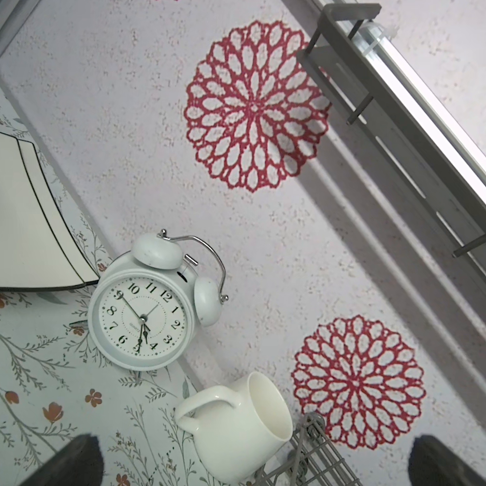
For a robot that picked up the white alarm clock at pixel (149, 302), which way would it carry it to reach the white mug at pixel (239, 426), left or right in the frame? right
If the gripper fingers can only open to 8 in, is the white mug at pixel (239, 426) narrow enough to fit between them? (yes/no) yes
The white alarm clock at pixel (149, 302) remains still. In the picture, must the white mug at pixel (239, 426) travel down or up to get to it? up
